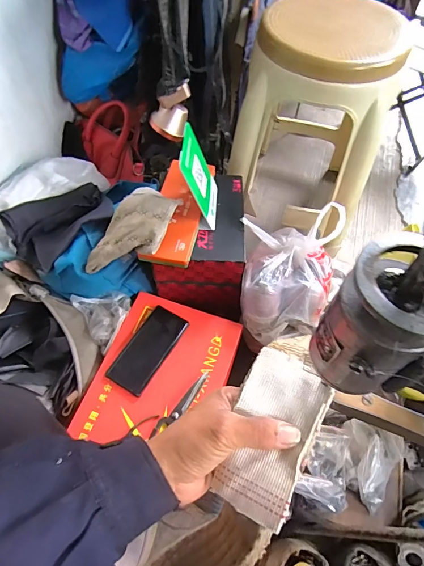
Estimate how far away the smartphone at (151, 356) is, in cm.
67.6
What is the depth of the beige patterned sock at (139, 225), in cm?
64.9
